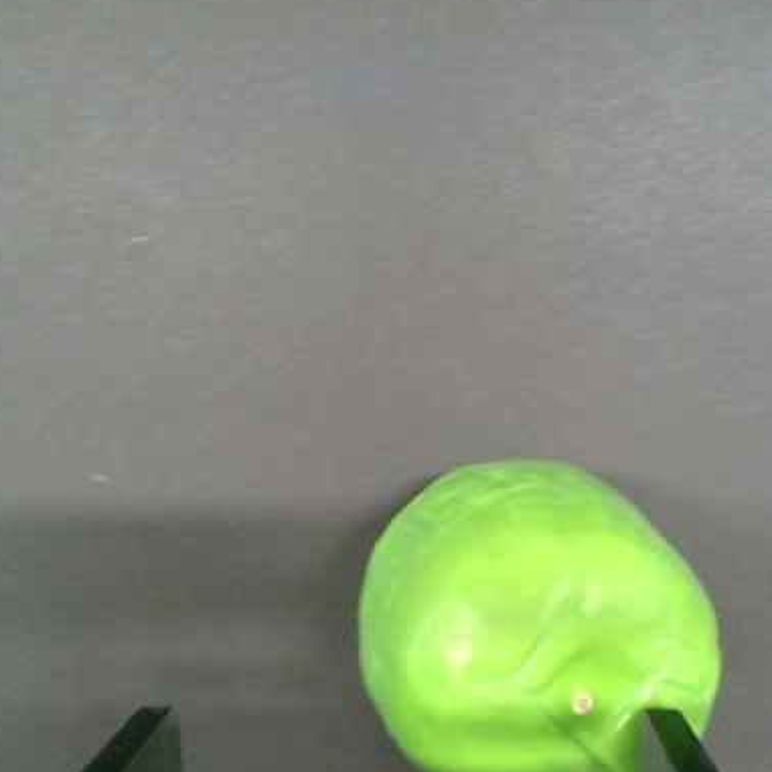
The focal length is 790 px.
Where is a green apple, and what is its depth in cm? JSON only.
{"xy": [531, 616], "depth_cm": 13.9}
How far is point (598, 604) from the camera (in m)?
0.141
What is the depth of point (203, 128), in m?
0.196
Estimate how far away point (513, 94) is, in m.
0.195
